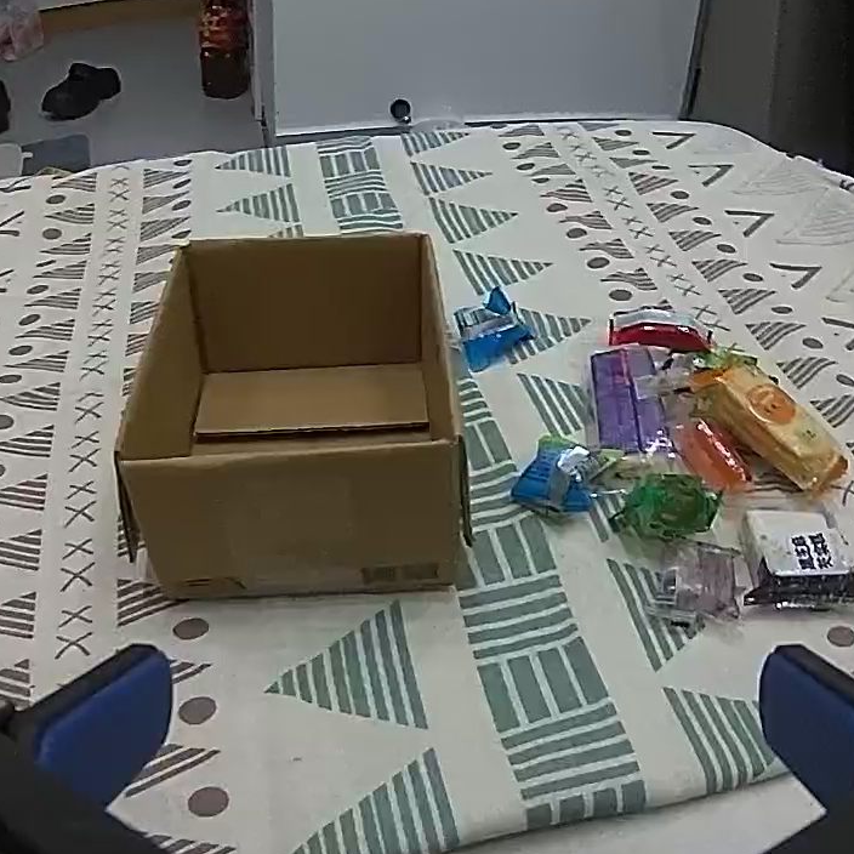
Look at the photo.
If the arm must stay on the far side of the purple packet at 627,397 from the black-and-white packet at 795,561, which side of the purple packet at 627,397 should it be on, right or left?
left

Suppose the robot spins its wrist half a turn around the camera's viewing axis. Would the orange packet at 766,422 then appear right or left of the purple packet at 627,397?
left

If the camera panned left, would the green candy at 664,505's distance from the centre of the view grow?
yes

In the camera's view, should the gripper head left or right to get from the green candy at 664,505 to the black-and-white packet at 795,561?
right

